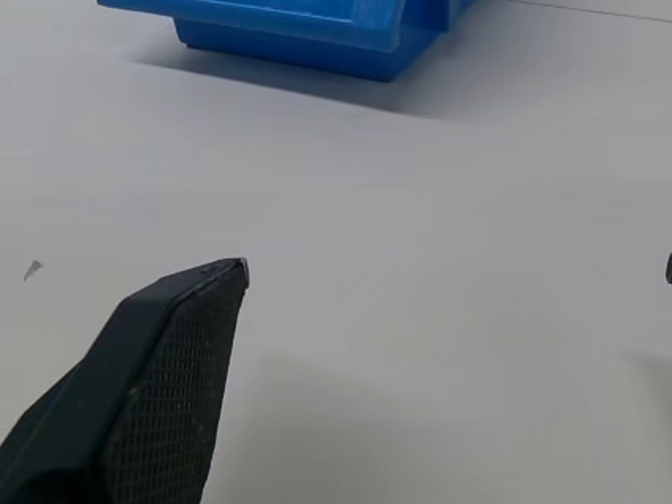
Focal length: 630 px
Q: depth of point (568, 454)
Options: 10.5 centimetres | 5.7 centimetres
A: 10.5 centimetres
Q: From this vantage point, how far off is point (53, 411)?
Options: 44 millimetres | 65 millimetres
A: 65 millimetres
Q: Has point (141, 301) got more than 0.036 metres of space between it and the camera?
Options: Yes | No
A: Yes
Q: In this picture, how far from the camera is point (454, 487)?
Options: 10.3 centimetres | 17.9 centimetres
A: 10.3 centimetres
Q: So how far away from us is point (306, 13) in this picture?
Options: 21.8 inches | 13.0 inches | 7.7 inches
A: 7.7 inches
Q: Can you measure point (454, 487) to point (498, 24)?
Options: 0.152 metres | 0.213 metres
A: 0.213 metres
